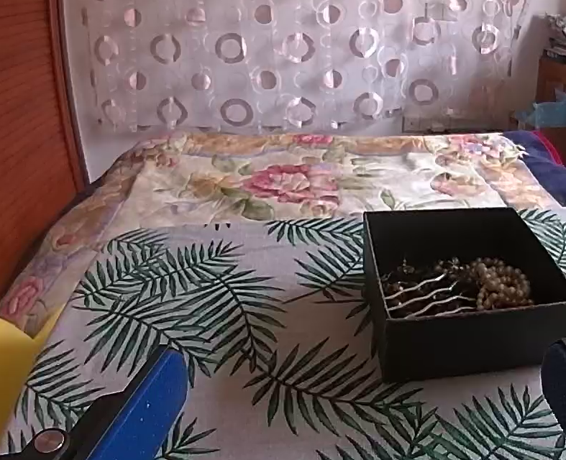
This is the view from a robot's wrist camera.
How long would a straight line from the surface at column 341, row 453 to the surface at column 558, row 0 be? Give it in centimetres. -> roughly 247.5 cm
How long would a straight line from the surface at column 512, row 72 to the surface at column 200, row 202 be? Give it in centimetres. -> roughly 179.8 cm
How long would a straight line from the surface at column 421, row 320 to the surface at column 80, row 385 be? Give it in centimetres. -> roughly 23.8 cm
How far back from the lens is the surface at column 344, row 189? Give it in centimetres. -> roughly 118.2 cm
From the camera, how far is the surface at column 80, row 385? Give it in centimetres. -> roughly 28.2 cm
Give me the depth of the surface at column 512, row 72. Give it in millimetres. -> roughly 1986 mm
